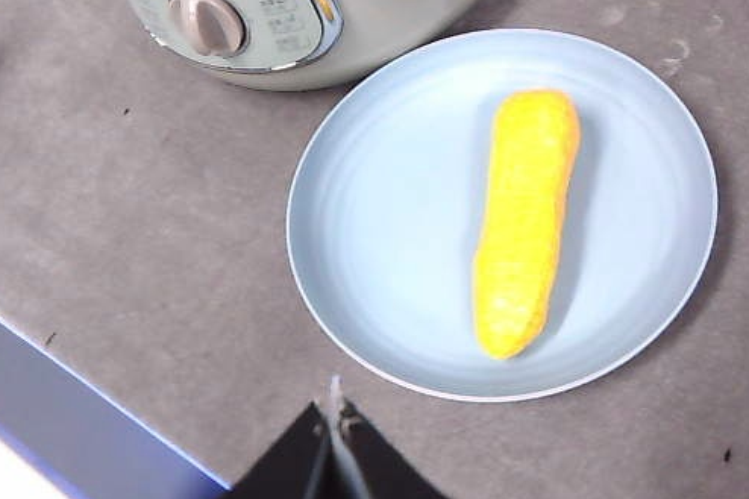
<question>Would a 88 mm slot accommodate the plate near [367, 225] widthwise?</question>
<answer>No.</answer>
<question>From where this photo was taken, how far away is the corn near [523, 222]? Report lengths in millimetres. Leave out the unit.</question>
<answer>304</answer>
